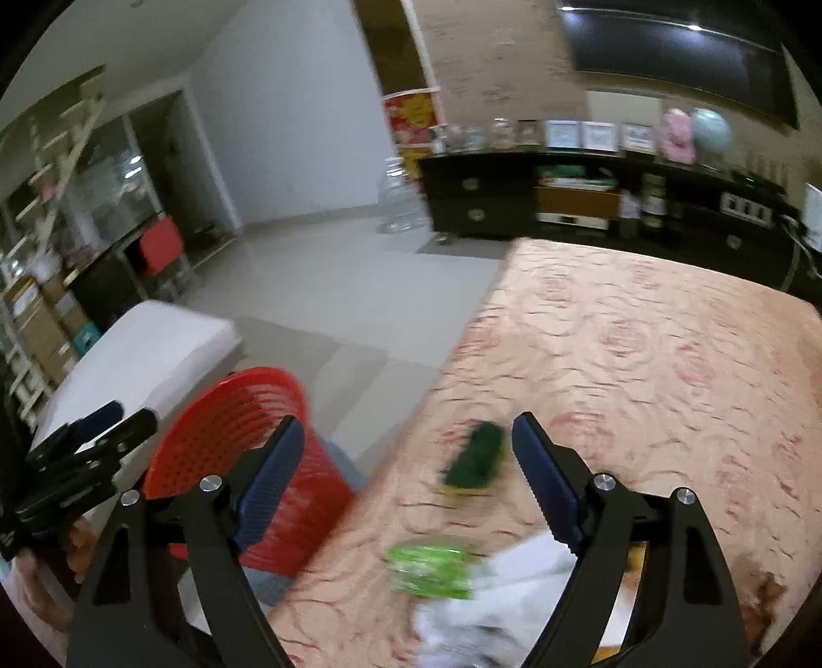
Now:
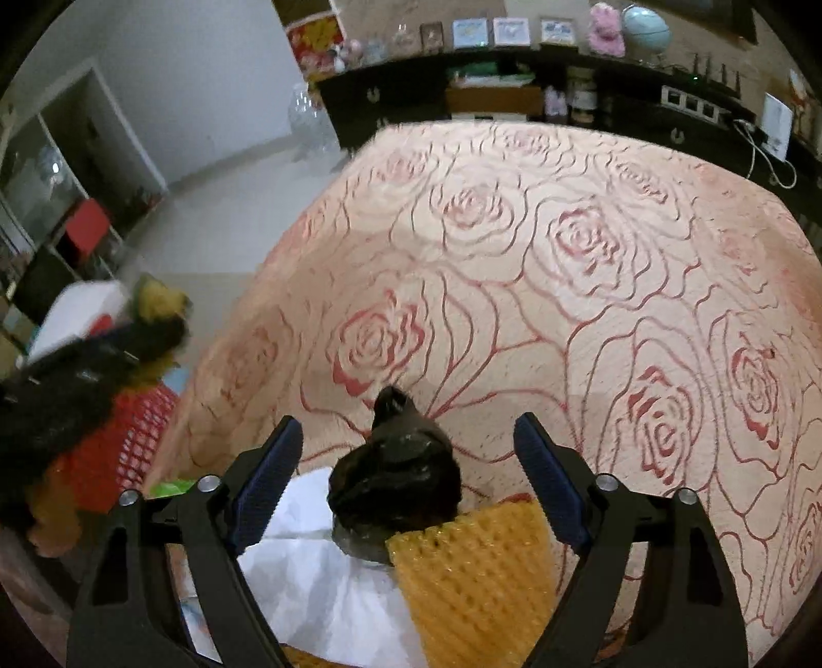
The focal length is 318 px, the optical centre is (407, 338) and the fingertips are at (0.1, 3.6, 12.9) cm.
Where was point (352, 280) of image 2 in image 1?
[549, 390]
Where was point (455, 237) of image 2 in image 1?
[615, 363]
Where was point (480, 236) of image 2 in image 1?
[631, 364]
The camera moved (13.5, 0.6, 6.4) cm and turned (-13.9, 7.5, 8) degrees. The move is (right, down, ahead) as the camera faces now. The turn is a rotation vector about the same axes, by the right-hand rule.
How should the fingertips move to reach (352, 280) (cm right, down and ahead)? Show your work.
In image 1: (549, 390)
Lens distortion: too large to triangulate
Estimated depth ~ 22.3 cm
Right of the camera = (x - centre x) * depth / focal length = (352 - 407) * 22.3 / 318 = -3.9 cm
Down from the camera = (y - centre y) * depth / focal length = (280 - 338) * 22.3 / 318 = -4.1 cm
From the fingertips = (right, down, depth) - fingertips = (-3.9, -4.1, 22.3) - (0.1, 3.6, 12.9) = (-4.0, -7.7, 9.4) cm
Between the fingers? no
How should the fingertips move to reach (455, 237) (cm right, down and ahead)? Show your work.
In image 1: (615, 363)
Lens distortion: too large to triangulate
Estimated depth ~ 22.4 cm
Right of the camera ~ 3.5 cm
Down from the camera ~ -7.4 cm
From the fingertips = (right, down, depth) - fingertips = (3.5, -7.4, 22.4) - (0.1, 3.6, 12.9) = (3.4, -11.0, 9.5) cm
Between the fingers? no
